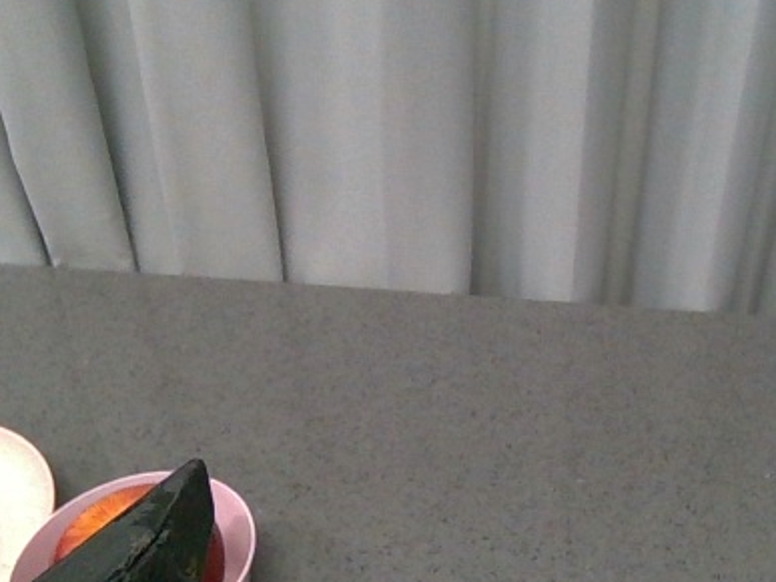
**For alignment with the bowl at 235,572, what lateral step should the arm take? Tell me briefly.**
Roughly 12.5 cm to the left.

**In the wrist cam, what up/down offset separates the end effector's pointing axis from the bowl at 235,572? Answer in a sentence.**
The bowl at 235,572 is 26.2 cm down.

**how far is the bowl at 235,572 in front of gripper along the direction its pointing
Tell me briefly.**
21.3 cm or so.

